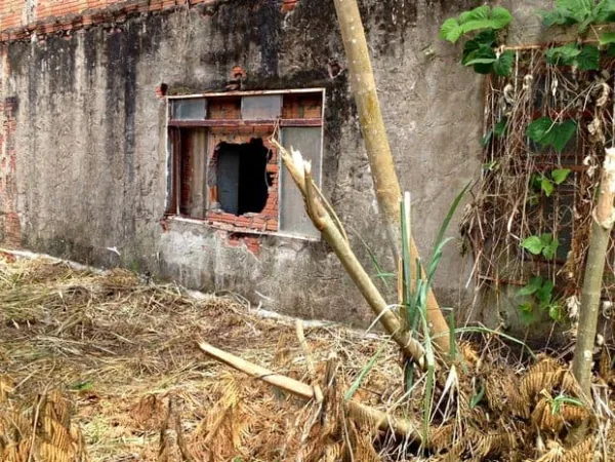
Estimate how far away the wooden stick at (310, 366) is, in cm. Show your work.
Edge pixels: (296, 319), (320, 403)
Actual span ≈ 39.4 cm
Span in the image = sqrt((320 - 296)^2 + (403 - 319)^2) = 87 px
Focal length ≈ 660 px
Depth = focal length * actual span / span in the image = 660 * 39.4 / 87 = 298.9 cm
